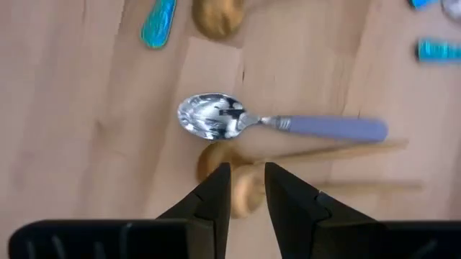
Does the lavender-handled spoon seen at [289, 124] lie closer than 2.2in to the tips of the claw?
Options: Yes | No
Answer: No
